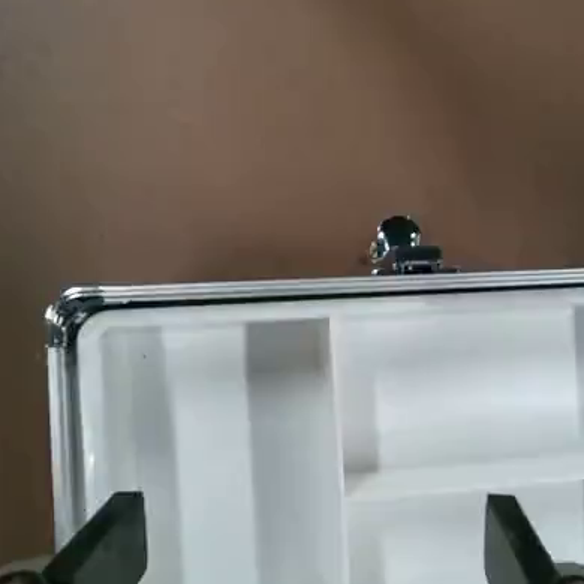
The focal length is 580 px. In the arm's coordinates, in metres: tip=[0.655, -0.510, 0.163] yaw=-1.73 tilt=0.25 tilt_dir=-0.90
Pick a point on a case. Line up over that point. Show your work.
Case: at (315, 433)
Spot straight below the gripper: (299, 448)
Error right in the image ≈ 0.006 m
Error up in the image ≈ 0.006 m
Image right, in the arm's axes = (cos(yaw), sin(yaw)) = (cos(-1.73), sin(-1.73)) = (-0.159, -0.987)
Image up, in the arm's axes = (-sin(yaw), cos(yaw)) = (0.987, -0.159)
Move = error right · image right + error up · image up = 0.006 · (-0.159, -0.987) + 0.006 · (0.987, -0.159) = (0.005, -0.007) m
Target = tip + move = (0.655, -0.510) + (0.005, -0.007) = (0.660, -0.517) m
Distance to move = √(0.005² + (-0.007)²) = 0.009 m
Lined up to begin with (within 0.02 m)? 0.009 < 0.02, so yes
